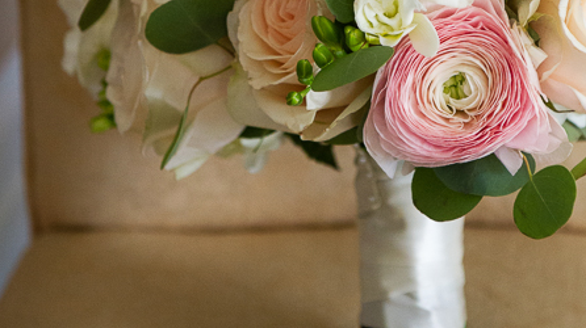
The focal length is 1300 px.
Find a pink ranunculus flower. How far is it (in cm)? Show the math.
Location: (464, 95)
Edge pixels: (364, 139), (540, 58)
Size in the image = √((540 - 364)² + (139 - 58)²) = 194 px
True size ≈ 6.4 cm
Distance = focal length · true size / size in the image = 1300 · 6.4 / 194 = 42.9 cm
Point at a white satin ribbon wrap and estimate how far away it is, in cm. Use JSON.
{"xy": [406, 259], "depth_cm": 52.0}
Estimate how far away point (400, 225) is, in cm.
52.1
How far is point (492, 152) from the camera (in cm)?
44.1
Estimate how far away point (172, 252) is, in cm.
64.5
